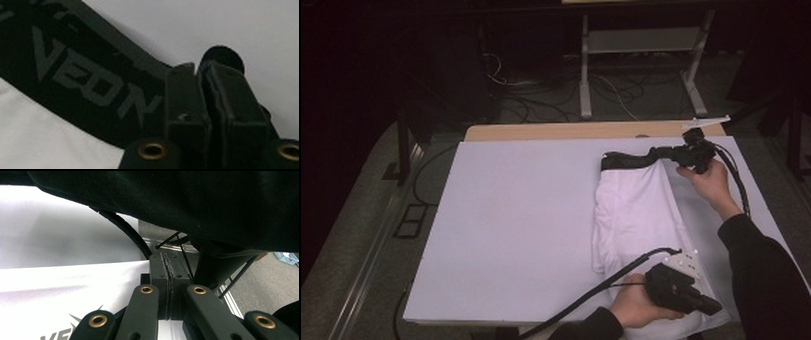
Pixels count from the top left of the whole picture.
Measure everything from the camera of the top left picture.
In this photo, of the spot at [18, 15] and the spot at [190, 140], the one closer to the camera is the spot at [190, 140].
Out of the spot at [217, 111] and the spot at [70, 131], the one further from the camera is the spot at [70, 131].
The depth of the spot at [255, 77] is 188 mm.
The real-world distance between the spot at [18, 15] and the spot at [255, 77] is approximately 123 mm.
